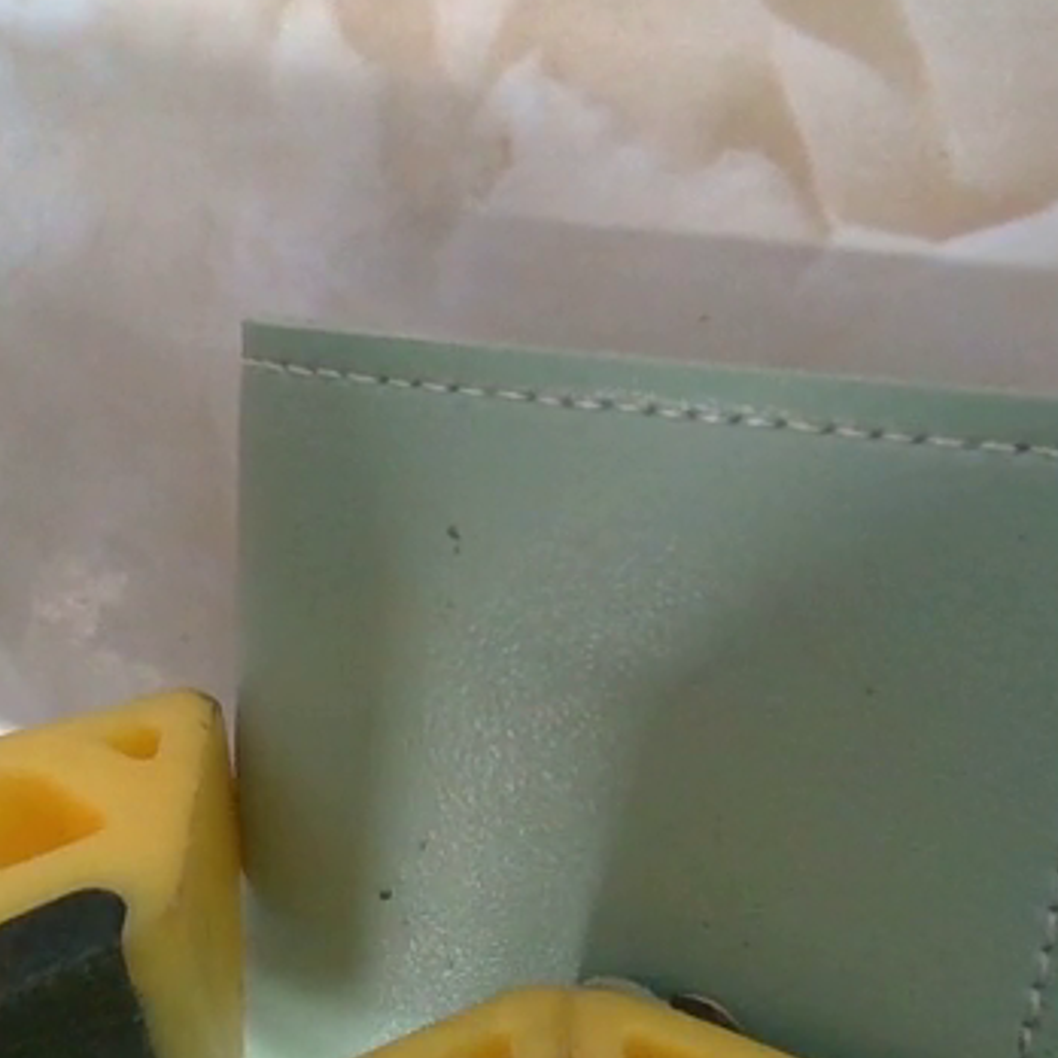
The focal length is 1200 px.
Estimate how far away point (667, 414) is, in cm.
8.4
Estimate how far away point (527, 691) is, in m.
0.092
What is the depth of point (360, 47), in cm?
10.0
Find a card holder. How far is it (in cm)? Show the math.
Position in the image: (740, 688)
Opposite edges: (672, 988), (737, 368)
Size in the image = √((737 − 672)² + (988 − 368)²) = 623 px
True size ≈ 4.6 cm
Depth = focal length × true size ÷ size in the image = 1200 × 4.6 ÷ 623 = 8.9 cm
